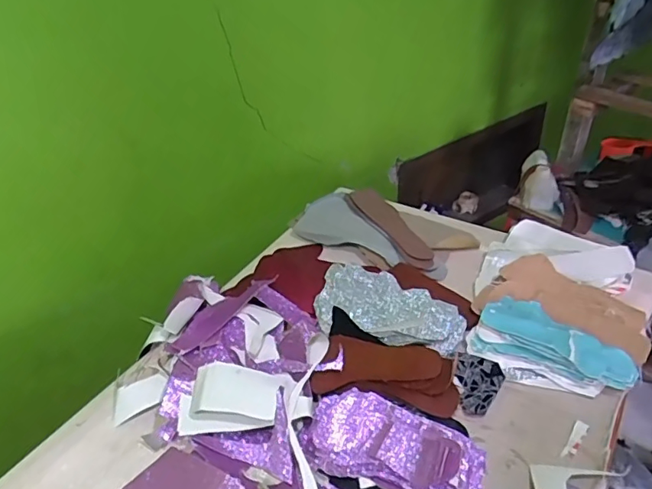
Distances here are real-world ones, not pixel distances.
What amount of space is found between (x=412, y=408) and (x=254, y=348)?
22.7cm

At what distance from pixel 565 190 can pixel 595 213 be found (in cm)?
8.8

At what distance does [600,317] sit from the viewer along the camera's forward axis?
733mm

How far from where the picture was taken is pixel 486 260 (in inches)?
33.49

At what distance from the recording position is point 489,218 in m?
1.934

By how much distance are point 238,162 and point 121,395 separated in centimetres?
68.3

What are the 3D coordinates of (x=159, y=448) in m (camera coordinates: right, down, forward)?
(-0.207, 0.254, 0.636)

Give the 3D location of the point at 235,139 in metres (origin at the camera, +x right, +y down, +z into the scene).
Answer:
(-0.210, -0.245, 1.194)

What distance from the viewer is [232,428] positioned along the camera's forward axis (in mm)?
620

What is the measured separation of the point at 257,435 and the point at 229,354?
125 millimetres

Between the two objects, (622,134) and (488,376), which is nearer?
(488,376)

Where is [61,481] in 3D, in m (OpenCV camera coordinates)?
(-0.318, 0.285, 0.615)

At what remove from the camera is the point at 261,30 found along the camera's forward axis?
4.714 ft

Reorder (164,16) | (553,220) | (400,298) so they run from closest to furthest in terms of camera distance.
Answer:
(400,298), (164,16), (553,220)

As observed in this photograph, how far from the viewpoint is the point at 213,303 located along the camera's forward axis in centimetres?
78.4

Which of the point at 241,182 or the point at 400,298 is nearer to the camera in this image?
the point at 400,298

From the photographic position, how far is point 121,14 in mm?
994

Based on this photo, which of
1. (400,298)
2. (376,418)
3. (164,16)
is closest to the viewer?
(376,418)

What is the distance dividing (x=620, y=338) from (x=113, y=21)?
104.3 cm

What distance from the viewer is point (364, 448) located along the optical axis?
599mm

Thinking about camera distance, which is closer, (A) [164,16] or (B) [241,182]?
(A) [164,16]

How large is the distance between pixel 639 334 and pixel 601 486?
0.767 ft

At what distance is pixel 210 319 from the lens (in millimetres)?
754
